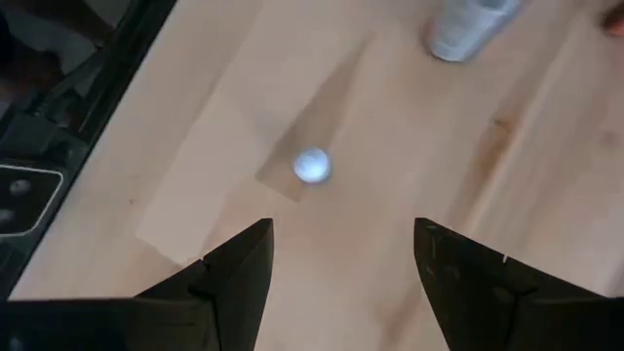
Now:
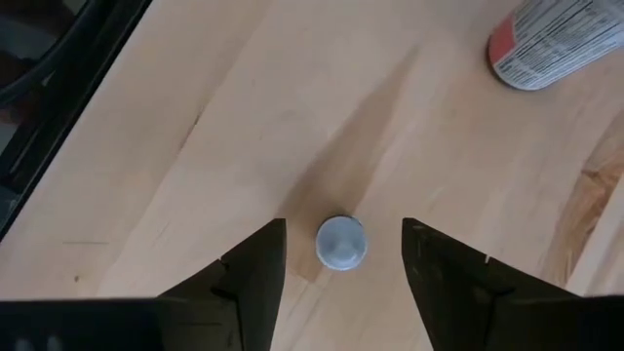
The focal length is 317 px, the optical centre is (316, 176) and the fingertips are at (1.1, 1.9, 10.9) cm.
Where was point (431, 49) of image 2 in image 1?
[381, 35]
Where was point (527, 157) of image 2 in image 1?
[452, 111]
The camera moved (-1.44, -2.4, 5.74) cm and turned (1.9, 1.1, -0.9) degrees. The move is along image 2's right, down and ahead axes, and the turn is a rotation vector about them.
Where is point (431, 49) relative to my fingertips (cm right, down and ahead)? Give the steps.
In image 1: (381, 35)
Lens distortion: small
Without the rotation = (381, 35) rotated by (-1.9, -1.1, 0.9) degrees = (376, 49)
Disparity in x = 376 − 431 = -55 px
Pixels from centre = 376 − 316 = 60 px
Depth = (focal length × move right − pixels from centre × move ahead) / disparity = (317 × (-1.44) − 60 × 5.74) / (-55) = (-456.48 − 344.4) / (-55) = -800.88 / (-55) = 14.6 cm
Right of the camera = (x − centre x) × depth / focal length = (431 − 316) × 14.6 / 317 = 5.3 cm
Down from the camera = (y − centre y) × depth / focal length = (49 − 176) × 14.6 / 317 = -5.8 cm
Offset = (right, down, depth) − fingertips = (5.3, -5.8, 14.6) − (1.1, 1.9, 10.9) = (4.2, -7.7, 3.7) cm
Between the fingers? no
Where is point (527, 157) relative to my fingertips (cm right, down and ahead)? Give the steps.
In image 1: (452, 111)
Lens distortion: small
Without the rotation = (452, 111) rotated by (-1.9, -1.1, 0.9) degrees = (445, 124)
Disparity in x = 445 − 527 = -82 px
Pixels from centre = 445 − 316 = 129 px
Depth = (focal length × move right − pixels from centre × move ahead) / disparity = (317 × (-1.44) − 129 × 5.74) / (-82) = (-456.48 − 740.46) / (-82) = -1196.94 / (-82) = 14.6 cm
Right of the camera = (x − centre x) × depth / focal length = (527 − 316) × 14.6 / 317 = 9.7 cm
Down from the camera = (y − centre y) × depth / focal length = (157 − 176) × 14.6 / 317 = -0.9 cm
Offset = (right, down, depth) − fingertips = (9.7, -0.9, 14.6) − (1.1, 1.9, 10.9) = (8.6, -2.8, 3.7) cm
Between the fingers? no
